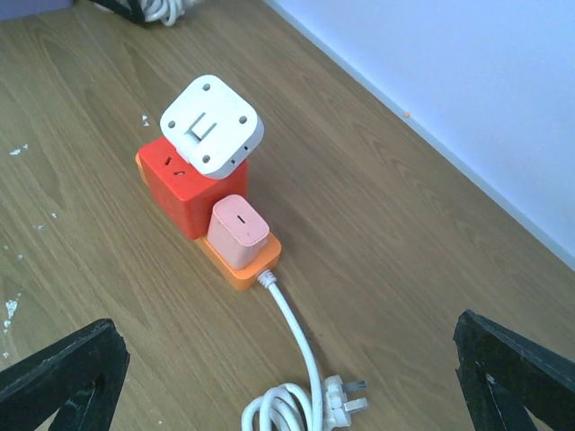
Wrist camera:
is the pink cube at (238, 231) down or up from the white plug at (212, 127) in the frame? Down
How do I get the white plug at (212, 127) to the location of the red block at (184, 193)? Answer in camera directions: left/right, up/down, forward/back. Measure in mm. Left by 19mm / down by 45mm / forward by 0mm
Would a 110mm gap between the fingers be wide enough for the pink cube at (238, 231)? Yes
